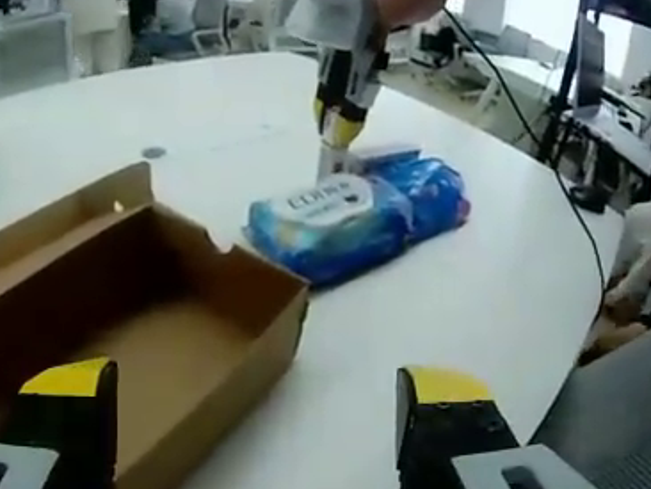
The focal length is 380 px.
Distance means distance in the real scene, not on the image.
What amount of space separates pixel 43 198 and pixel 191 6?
3087 millimetres

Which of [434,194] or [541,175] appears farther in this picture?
[541,175]

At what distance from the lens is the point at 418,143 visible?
69.0 cm

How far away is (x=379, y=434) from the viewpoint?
25.8cm

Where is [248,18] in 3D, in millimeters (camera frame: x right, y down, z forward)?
(-626, -2049, 2944)

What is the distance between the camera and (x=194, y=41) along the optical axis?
8.309 ft

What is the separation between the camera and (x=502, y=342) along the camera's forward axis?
0.344 m

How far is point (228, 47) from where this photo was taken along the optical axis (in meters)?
2.858

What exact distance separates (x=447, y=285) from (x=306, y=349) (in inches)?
6.96

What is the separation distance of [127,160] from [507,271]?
0.551 m

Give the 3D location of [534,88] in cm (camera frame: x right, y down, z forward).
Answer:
(127.7, -85.2, 183.6)

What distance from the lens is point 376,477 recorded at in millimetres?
231

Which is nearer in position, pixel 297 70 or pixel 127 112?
pixel 127 112

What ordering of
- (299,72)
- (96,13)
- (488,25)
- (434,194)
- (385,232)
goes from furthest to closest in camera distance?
(488,25), (96,13), (299,72), (434,194), (385,232)

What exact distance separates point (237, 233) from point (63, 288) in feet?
0.684

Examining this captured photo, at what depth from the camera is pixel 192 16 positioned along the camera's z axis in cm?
276.2

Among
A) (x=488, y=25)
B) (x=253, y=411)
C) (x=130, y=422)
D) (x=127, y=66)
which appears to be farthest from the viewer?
(x=488, y=25)

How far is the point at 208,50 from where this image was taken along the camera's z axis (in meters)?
2.703

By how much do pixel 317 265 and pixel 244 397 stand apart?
0.488 ft

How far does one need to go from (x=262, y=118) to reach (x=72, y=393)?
0.669 m

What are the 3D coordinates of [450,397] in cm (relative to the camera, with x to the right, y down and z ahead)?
(3.7, 4.3, 9.7)

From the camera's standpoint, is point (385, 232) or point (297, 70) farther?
point (297, 70)

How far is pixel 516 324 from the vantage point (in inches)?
14.37
